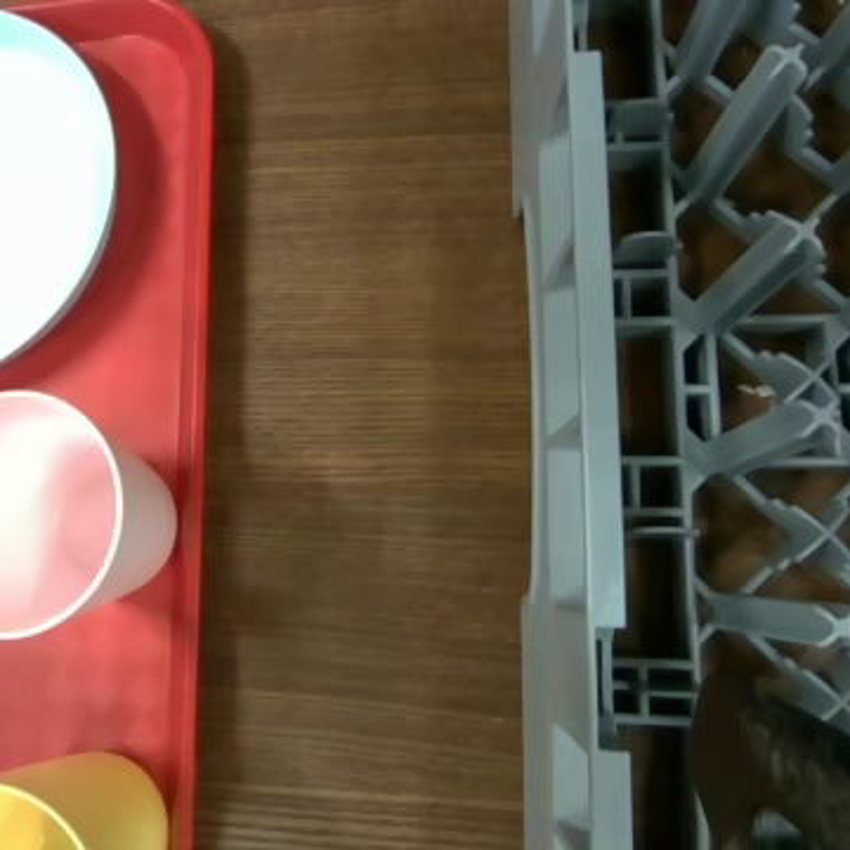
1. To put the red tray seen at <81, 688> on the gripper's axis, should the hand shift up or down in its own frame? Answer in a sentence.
In the gripper frame, pointing straight at the red tray seen at <81, 688> requires the gripper to move down.
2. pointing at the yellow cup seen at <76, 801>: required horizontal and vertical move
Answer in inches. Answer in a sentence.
Along its own axes, the gripper should go toward the yellow cup seen at <76, 801> by 3.0 in to the left and 5.2 in down.
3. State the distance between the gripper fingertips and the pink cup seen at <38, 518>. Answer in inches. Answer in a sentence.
The gap between the jaw tips and the pink cup seen at <38, 518> is about 9.4 in.
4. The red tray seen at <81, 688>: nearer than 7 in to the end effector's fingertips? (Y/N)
N
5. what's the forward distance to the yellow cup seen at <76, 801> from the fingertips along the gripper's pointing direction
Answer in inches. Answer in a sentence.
Counting only the direction the gripper points, the yellow cup seen at <76, 801> is ahead of the jaw tips by 3.7 in.
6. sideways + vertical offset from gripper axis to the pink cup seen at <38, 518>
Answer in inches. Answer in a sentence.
The in-plane displacement from the gripper axis to the pink cup seen at <38, 518> amounts to 4.5 in to the left and 3.5 in down.
